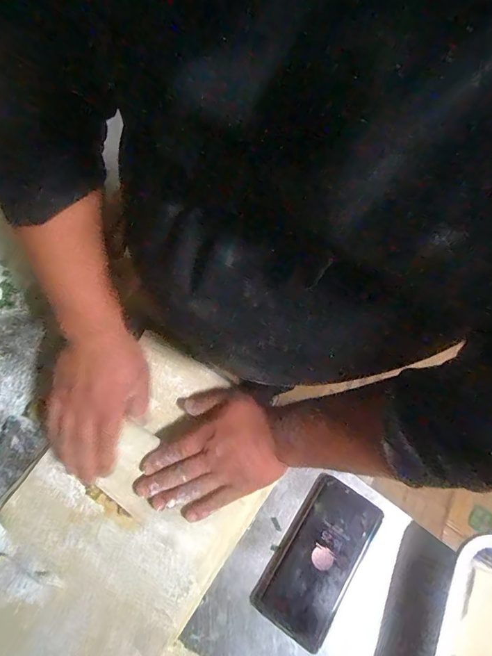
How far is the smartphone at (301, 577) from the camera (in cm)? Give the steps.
Edge pixels: (357, 492), (281, 630)
Real size across the line of sight ≈ 17.4 cm
Size in the image = √((357 - 281)² + (630 - 492)²) = 158 px
Focal length ≈ 400 px
Distance from the camera = focal length · real size / size in the image = 400 · 17.4 / 158 = 44.1 cm
